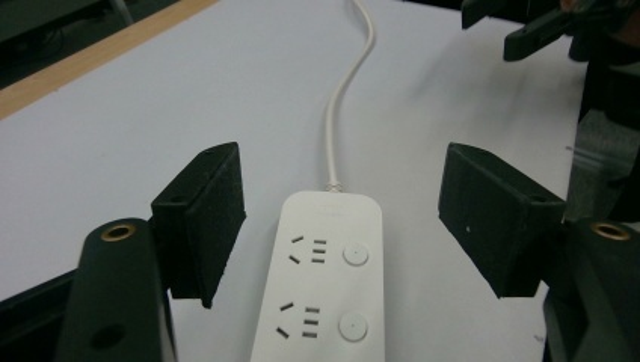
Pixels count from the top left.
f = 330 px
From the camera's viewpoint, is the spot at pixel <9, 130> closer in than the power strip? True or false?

false

